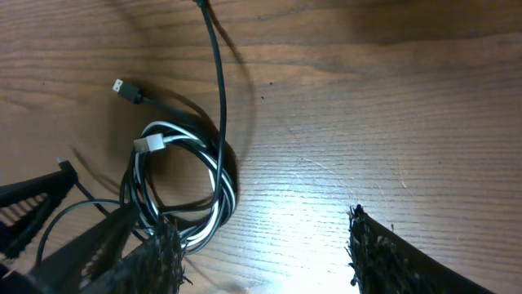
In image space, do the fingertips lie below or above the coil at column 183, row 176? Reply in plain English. The fingertips appear below the coil at column 183, row 176 in the picture.
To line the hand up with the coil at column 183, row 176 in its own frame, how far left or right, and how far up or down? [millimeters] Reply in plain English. In the gripper frame, pointing the fingers straight at the coil at column 183, row 176 calls for a shift of 74 mm left and 63 mm down.
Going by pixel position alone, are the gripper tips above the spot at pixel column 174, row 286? Yes.
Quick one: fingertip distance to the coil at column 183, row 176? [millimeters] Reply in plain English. Distance from the claw tips to the coil at column 183, row 176 is estimated at 179 mm.
